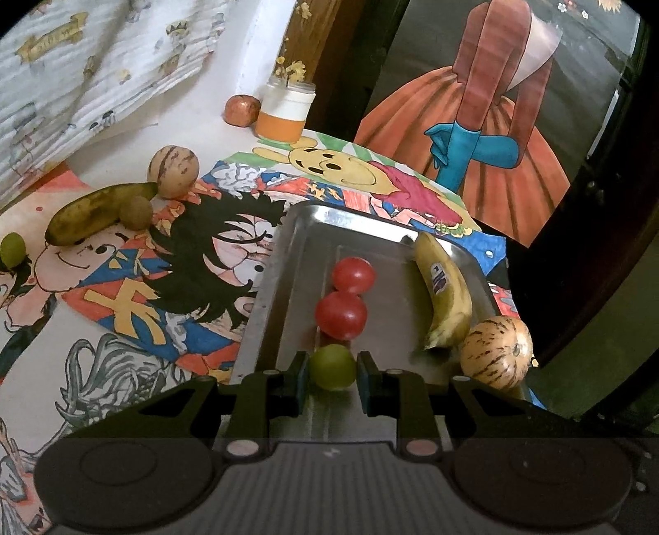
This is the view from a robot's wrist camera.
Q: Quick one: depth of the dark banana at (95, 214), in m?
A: about 0.180 metres
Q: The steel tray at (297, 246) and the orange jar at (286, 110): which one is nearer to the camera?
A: the steel tray
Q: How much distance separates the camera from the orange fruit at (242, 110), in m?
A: about 0.445 metres
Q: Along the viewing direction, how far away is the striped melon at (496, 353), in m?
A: about 0.168 metres
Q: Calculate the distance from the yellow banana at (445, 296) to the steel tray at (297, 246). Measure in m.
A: about 0.127 metres
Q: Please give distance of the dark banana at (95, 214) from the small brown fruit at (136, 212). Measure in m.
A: about 0.036 metres
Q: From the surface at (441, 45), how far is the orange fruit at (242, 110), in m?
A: about 0.498 metres
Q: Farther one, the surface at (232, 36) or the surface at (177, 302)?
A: the surface at (232, 36)
